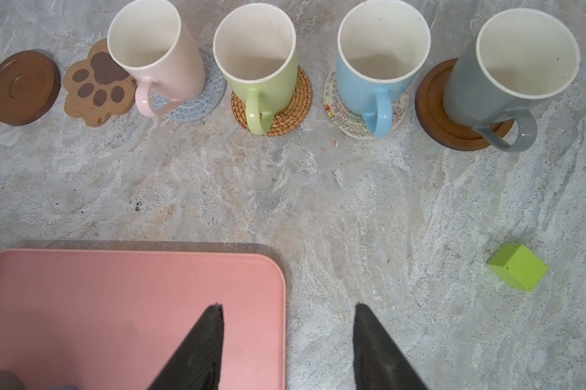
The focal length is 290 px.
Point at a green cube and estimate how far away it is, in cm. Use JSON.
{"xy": [516, 265], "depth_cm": 28.0}
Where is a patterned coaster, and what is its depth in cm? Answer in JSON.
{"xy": [351, 123], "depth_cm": 35.7}
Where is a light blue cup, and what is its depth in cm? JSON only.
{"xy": [371, 41], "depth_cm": 31.3}
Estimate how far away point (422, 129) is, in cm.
35.2
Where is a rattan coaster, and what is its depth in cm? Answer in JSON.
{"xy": [291, 116], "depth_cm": 36.9}
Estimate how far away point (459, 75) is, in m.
0.279
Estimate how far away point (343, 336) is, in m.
0.310
